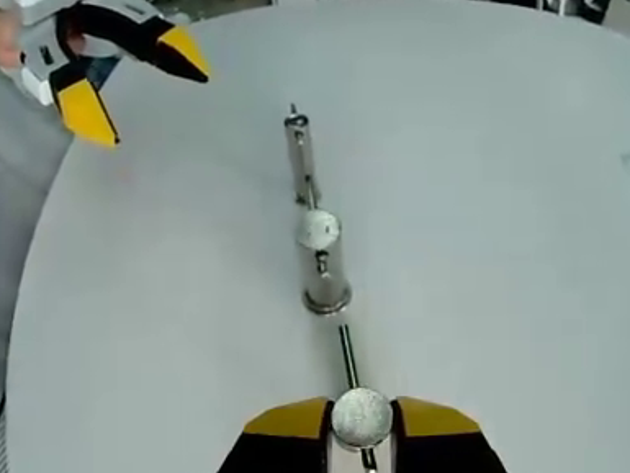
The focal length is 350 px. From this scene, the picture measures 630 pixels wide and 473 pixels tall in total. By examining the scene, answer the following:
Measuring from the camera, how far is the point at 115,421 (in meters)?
0.155

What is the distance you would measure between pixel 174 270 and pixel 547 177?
0.284 meters

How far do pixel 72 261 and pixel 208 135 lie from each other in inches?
6.12

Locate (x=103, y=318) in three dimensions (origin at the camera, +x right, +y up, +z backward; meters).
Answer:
(-0.140, -0.052, -0.193)

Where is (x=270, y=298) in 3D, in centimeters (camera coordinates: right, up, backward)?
(-2.5, -3.5, -19.3)

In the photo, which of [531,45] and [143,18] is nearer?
[143,18]

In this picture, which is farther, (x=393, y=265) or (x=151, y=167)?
(x=151, y=167)

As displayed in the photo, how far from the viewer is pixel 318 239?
13.4cm

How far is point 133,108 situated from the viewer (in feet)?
1.089

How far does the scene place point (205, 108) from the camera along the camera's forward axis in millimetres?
309

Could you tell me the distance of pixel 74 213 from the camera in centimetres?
25.0

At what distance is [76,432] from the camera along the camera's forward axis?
14.9 cm

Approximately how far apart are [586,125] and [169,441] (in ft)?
1.453

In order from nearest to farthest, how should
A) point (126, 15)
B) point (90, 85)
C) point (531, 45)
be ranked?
point (90, 85) → point (126, 15) → point (531, 45)

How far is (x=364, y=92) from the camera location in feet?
0.991

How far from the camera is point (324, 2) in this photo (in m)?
0.473

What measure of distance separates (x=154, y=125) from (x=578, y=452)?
16.56 inches

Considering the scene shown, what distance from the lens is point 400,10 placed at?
0.437 m

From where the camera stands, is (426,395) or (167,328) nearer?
(426,395)

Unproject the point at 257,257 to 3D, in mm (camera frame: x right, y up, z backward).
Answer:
(-35, -13, -209)

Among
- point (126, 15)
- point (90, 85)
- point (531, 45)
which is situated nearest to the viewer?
point (90, 85)

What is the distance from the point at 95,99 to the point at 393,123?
0.728ft

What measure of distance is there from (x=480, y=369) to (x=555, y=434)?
6.1cm
